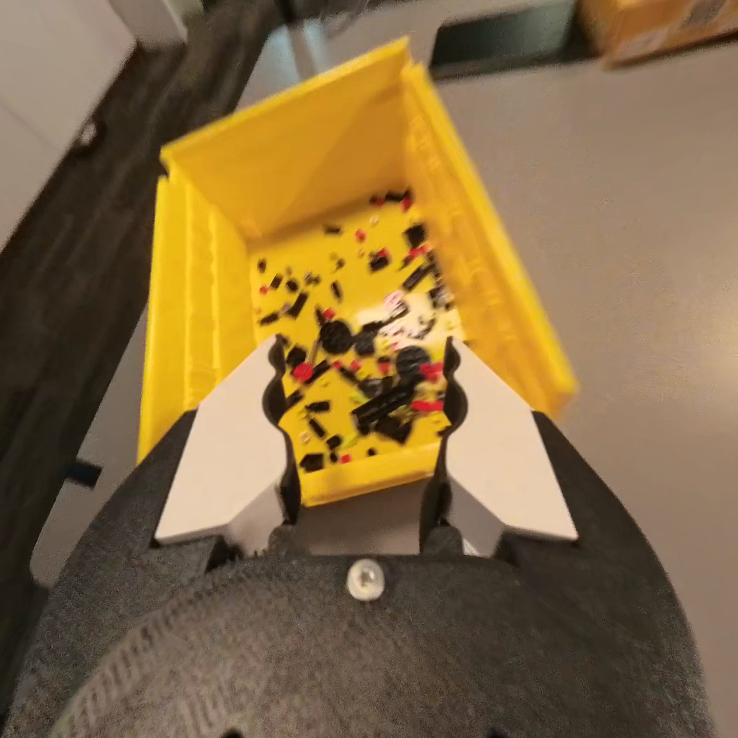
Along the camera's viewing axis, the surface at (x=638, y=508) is nineteen centimetres out.
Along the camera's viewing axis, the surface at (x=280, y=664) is four centimetres out.
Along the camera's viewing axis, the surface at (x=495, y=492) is seven centimetres out.
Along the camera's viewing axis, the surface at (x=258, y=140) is twenty-six centimetres out.
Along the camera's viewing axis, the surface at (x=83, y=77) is two hundred three centimetres out.
